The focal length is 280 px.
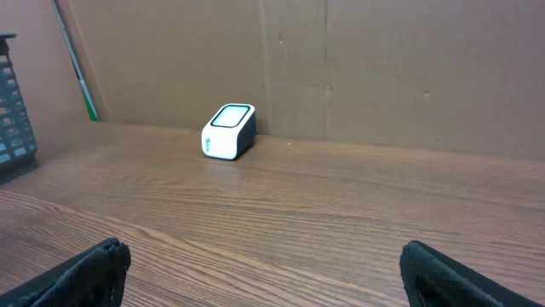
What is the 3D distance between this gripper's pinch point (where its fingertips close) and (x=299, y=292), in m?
0.229

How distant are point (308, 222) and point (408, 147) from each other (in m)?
0.322

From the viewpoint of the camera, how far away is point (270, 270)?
319mm

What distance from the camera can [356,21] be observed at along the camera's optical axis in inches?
20.70

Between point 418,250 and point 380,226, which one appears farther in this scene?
point 380,226

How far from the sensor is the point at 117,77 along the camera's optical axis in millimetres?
884

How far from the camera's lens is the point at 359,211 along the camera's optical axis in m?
0.403

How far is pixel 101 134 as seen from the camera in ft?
2.697

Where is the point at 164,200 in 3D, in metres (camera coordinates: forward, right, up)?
(0.468, -0.179, -0.082)

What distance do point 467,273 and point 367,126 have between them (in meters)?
0.560

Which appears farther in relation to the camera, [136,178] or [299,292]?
[136,178]

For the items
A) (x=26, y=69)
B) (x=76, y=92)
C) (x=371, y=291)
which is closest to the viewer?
(x=371, y=291)

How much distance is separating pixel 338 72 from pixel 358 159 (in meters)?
0.187

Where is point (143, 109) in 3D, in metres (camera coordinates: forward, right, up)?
(0.892, -0.410, 0.138)

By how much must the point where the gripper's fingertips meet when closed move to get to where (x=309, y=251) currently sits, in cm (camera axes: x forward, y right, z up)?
(24.7, 4.9, -8.7)

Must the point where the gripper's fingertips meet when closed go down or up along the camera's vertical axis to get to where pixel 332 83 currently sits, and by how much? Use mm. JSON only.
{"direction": "up", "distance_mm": 182}

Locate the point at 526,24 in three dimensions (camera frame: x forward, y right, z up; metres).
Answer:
(0.432, 0.404, 0.201)

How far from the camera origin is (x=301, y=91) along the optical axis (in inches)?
24.61

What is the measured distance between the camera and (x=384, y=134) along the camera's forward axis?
58.9 cm

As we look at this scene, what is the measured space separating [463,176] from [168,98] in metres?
0.752

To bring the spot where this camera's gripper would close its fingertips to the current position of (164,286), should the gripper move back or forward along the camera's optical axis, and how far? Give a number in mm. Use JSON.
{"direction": "forward", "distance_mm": 216}

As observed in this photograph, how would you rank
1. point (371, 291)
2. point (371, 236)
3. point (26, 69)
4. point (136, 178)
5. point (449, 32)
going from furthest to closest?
point (26, 69), point (136, 178), point (449, 32), point (371, 236), point (371, 291)

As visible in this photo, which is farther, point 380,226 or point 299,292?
point 380,226

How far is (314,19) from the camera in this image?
0.553m

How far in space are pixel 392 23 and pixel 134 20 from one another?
2.167 ft

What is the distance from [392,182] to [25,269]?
54.1 cm

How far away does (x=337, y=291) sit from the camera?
0.288 meters
